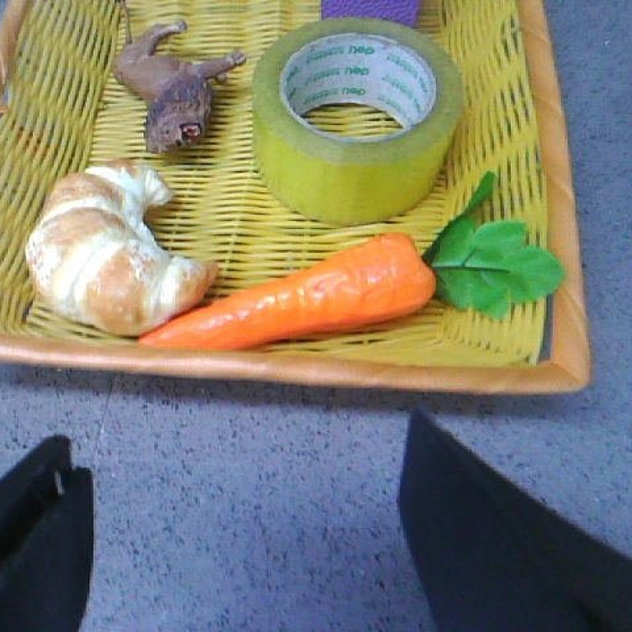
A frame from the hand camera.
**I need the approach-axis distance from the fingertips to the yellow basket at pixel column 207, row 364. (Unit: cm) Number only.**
13.3

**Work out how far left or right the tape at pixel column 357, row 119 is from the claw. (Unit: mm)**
74 to the right

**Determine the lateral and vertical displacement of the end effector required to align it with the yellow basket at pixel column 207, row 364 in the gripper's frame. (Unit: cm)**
1.3 to the left / 4.3 down

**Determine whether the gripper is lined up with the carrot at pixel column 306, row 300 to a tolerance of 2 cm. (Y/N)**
N

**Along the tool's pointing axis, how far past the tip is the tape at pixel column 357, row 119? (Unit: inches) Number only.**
12.4

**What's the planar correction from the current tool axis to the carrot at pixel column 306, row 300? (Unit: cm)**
3.1 to the right / 3.5 down

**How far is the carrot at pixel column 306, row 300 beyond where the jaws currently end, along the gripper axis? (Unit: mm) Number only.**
184

